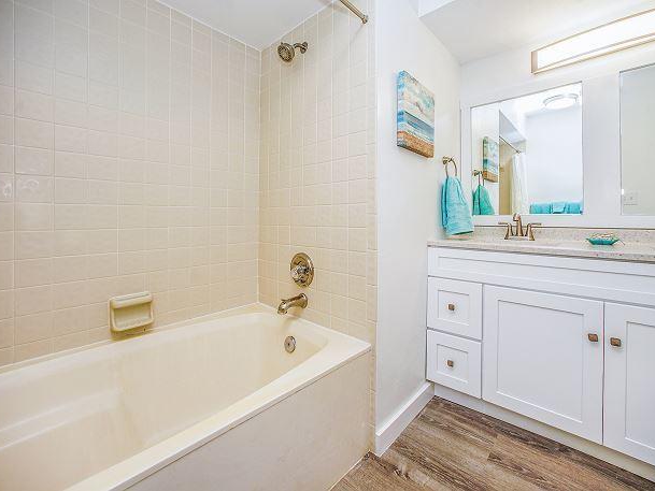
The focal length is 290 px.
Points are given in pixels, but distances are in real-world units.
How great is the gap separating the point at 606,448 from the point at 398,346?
93 centimetres

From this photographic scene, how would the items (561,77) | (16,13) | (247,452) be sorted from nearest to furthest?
1. (247,452)
2. (16,13)
3. (561,77)

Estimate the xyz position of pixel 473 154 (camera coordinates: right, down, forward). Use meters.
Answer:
(1.00, -0.62, 1.96)

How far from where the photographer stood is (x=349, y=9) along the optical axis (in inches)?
51.5

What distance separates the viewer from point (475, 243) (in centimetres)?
149

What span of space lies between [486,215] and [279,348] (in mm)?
1560

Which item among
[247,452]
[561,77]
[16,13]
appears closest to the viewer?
[247,452]

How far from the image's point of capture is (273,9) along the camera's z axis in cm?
149

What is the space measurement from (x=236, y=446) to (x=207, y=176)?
1336 millimetres

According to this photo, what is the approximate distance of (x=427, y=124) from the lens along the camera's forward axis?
152cm

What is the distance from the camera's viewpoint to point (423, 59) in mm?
1559

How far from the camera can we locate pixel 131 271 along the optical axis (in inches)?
55.6

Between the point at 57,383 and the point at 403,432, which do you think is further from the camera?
the point at 403,432

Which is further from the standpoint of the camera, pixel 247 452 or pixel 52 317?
pixel 52 317

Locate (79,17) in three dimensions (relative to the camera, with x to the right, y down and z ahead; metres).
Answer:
(-1.04, -0.95, 1.23)

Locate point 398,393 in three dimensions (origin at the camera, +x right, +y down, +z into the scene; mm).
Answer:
(355, 737, 1440)

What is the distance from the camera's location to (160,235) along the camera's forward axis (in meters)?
1.50

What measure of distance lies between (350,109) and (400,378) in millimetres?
1335

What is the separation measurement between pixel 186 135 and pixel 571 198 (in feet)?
7.04

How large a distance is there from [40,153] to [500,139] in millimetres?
2383

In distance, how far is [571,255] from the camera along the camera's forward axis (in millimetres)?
1220

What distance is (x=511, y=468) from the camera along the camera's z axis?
1.21m

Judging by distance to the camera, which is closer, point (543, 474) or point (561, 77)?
point (543, 474)
